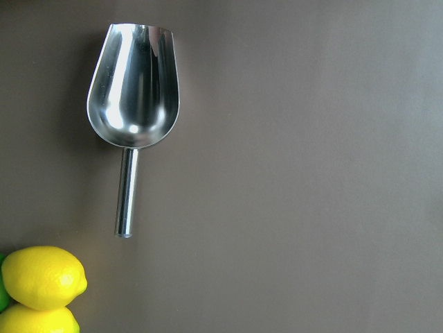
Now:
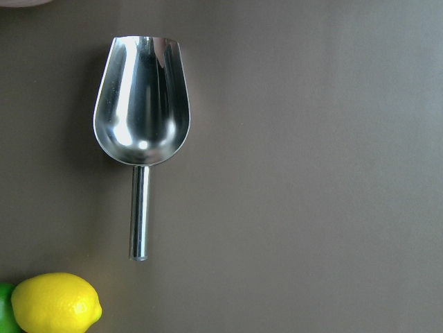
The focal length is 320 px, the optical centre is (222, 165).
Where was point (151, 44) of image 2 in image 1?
[147, 32]
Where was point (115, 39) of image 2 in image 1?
[111, 25]
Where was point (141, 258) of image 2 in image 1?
[126, 235]
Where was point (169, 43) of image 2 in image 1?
[163, 32]
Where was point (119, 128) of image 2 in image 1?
[111, 112]
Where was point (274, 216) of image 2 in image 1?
[256, 204]
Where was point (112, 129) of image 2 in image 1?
[105, 112]
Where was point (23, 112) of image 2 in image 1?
[20, 92]
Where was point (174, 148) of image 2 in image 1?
[162, 133]
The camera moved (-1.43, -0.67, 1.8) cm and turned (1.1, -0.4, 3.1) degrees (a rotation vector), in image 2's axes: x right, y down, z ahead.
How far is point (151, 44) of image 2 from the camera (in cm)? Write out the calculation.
In image 1: (147, 32)
Lens distortion: small
Without the rotation = (147, 32) rotated by (-1.1, 0.4, -3.1) degrees = (143, 43)
Shift in x = 143 - 151 = -8 px, too small to triangulate
Depth by eye: about 35.1 cm
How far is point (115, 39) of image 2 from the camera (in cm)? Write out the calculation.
In image 1: (111, 25)
Lens distortion: small
Without the rotation = (111, 25) rotated by (-1.1, 0.4, -3.1) degrees = (107, 39)
Shift in x = 107 - 115 = -8 px, too small to triangulate
Depth by eye: about 33.4 cm
